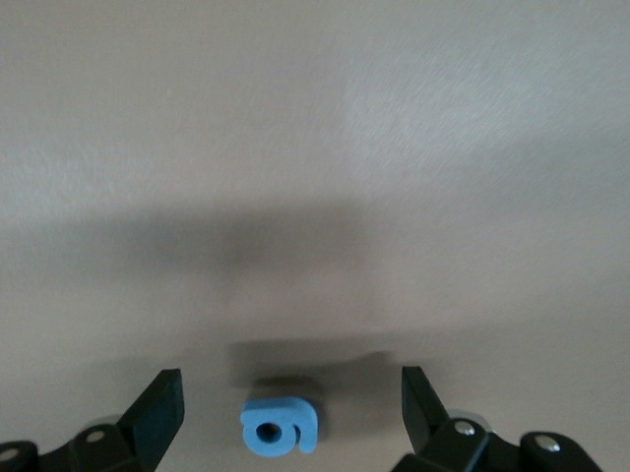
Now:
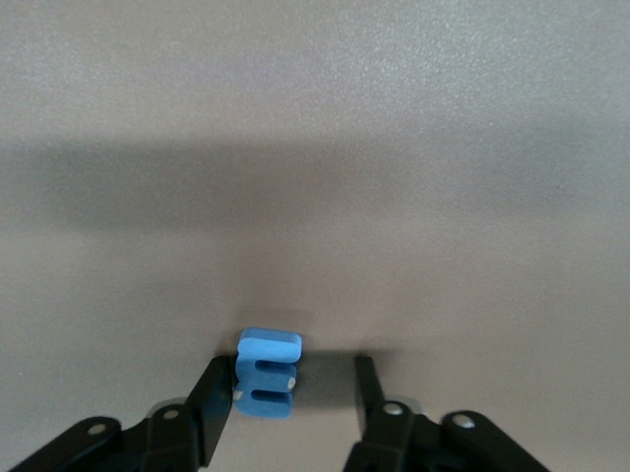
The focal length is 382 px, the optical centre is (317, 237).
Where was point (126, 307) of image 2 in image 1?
out of view
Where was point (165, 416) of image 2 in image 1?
on the gripper
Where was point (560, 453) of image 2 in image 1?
out of view
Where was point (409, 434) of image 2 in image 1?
on the gripper
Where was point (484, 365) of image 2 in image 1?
out of view
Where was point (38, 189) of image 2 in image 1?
out of view
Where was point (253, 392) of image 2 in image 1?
moved
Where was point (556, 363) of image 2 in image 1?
out of view
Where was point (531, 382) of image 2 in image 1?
out of view
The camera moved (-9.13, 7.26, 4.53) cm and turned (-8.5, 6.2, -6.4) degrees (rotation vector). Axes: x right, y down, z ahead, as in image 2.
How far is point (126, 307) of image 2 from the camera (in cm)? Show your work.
In image 1: out of view, so can't triangulate
Depth ≈ 14.3 cm
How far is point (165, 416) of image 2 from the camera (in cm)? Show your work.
In image 1: it moves with the camera, so can't triangulate
Depth ≈ 11.2 cm
